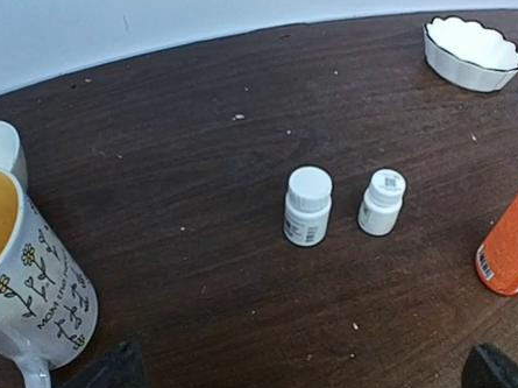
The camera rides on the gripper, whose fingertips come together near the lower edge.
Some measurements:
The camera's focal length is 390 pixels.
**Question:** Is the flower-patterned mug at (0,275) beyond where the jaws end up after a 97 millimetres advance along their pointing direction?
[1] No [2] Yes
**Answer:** [1]

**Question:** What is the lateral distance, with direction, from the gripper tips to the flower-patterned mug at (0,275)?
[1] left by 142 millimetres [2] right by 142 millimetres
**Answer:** [1]

